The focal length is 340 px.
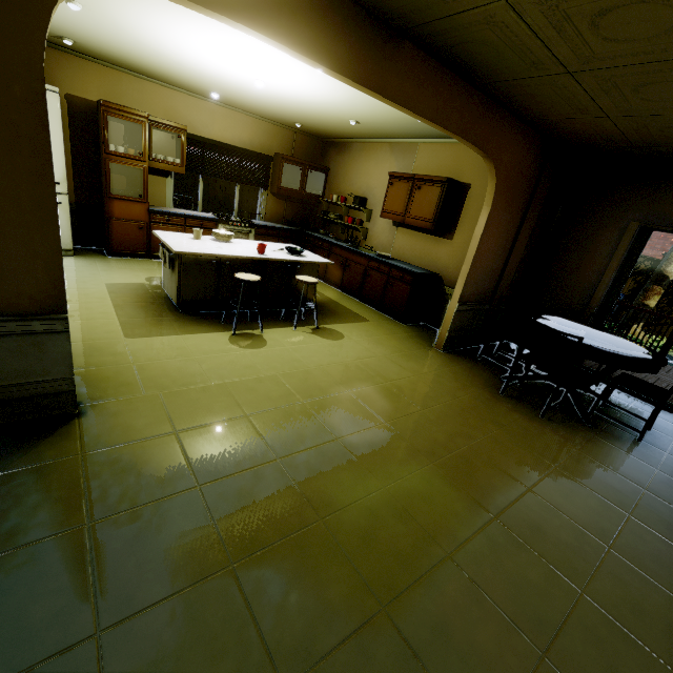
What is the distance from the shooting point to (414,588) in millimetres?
1609

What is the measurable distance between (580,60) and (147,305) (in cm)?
458

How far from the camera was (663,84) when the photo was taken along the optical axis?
2357mm

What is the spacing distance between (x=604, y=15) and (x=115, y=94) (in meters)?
6.40

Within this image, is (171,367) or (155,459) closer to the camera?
(155,459)

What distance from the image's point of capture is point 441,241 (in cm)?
544

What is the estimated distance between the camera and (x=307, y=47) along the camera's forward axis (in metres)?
2.11

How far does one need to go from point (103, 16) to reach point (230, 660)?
5239mm

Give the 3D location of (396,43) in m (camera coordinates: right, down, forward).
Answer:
(0.44, -2.13, 2.45)

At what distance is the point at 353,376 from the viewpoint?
3451 millimetres

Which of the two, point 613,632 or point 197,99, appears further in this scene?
point 197,99

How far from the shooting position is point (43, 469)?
179cm

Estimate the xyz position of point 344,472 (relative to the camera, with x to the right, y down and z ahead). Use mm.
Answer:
(52, 892, 2205)

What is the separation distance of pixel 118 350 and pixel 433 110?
3.47m

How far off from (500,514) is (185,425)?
7.05 ft

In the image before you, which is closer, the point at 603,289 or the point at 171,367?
the point at 171,367

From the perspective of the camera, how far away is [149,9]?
9.79 feet

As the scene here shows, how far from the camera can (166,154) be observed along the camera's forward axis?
5.89 metres

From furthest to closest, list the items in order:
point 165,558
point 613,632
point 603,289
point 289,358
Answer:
1. point 603,289
2. point 289,358
3. point 613,632
4. point 165,558

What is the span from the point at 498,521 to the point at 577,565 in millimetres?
431

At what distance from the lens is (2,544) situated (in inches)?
56.3

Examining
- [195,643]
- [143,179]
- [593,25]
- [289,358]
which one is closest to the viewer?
[195,643]

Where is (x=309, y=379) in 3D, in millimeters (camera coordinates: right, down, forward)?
(-257, 409, 3230)
